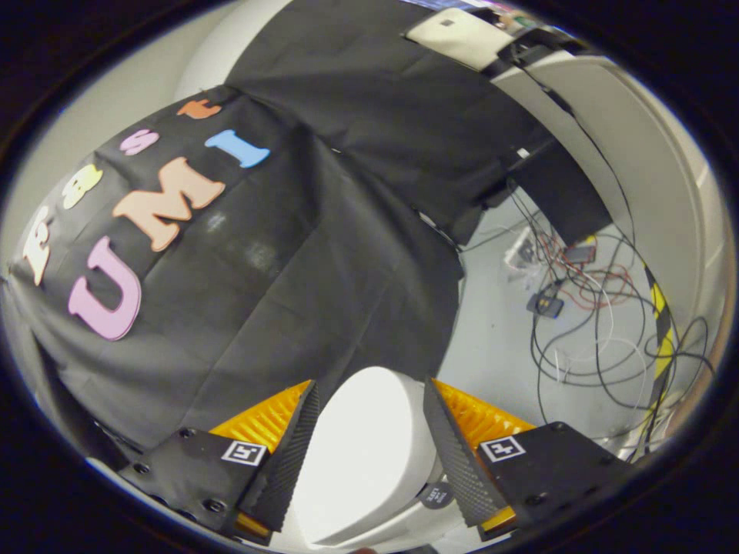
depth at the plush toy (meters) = no plush toy in this image
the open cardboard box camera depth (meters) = not visible
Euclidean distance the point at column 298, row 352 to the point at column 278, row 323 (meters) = 0.12
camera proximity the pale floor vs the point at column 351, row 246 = pale floor
